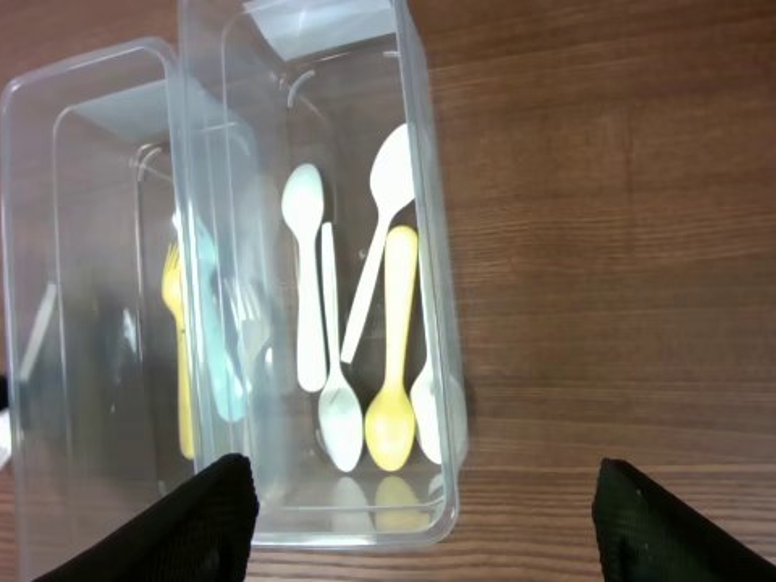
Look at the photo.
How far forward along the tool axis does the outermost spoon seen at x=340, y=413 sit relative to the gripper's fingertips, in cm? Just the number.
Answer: 21.4
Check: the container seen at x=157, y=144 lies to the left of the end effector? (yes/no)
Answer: Yes.
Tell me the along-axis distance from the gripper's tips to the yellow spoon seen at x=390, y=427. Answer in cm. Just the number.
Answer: 19.9
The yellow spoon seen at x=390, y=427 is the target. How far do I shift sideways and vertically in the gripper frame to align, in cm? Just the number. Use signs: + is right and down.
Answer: (-2.3, 15.0)
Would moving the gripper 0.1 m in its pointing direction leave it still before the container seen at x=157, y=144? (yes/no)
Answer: Yes.
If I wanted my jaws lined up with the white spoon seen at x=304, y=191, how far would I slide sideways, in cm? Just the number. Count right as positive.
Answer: -8.6
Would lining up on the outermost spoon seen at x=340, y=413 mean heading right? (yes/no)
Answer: No.
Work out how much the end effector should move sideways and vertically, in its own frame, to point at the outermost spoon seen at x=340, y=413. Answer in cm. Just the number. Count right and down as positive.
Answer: (-5.7, 15.1)
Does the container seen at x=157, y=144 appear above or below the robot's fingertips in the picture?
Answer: Above.
